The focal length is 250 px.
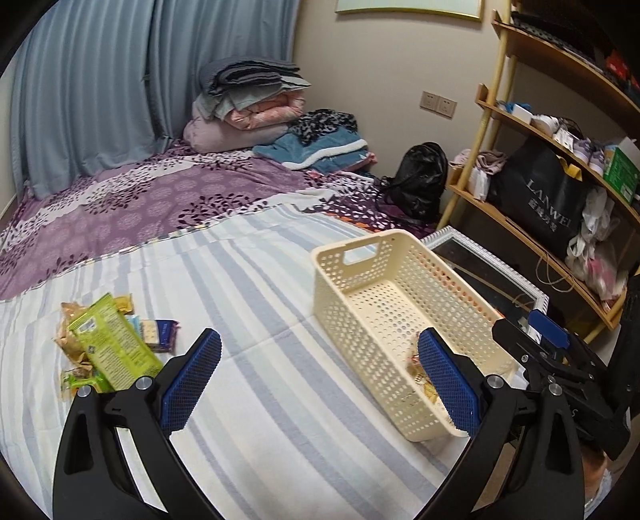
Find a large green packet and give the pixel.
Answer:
(112, 346)

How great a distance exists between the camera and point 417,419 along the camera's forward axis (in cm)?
19.9

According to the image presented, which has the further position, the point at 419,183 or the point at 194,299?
the point at 419,183

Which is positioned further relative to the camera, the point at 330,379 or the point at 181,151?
the point at 181,151

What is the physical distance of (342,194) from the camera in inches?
38.76

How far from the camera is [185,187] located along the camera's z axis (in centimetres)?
85.6

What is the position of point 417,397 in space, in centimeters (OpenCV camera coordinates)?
(9.3, 12.6, 19.0)

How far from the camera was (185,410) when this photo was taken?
0.228 feet

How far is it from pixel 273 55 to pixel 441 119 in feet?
4.017

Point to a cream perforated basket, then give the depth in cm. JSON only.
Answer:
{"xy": [348, 280], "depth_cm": 39.7}

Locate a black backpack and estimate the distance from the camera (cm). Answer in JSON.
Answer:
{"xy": [420, 180], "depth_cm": 83.8}

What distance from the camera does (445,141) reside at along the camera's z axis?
0.904 m

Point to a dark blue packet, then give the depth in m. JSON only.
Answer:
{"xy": [162, 334], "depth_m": 0.285}

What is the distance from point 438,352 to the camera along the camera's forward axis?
89mm

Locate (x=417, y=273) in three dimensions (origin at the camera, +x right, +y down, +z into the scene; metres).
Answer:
(0.170, 0.020, 0.394)

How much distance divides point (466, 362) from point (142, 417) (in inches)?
4.45

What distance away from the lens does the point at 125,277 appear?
15.46 inches

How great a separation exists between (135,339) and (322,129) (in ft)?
4.086

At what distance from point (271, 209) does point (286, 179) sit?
0.907 ft

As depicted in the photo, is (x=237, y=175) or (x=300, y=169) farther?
(x=300, y=169)

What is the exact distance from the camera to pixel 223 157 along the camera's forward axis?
3.764 feet
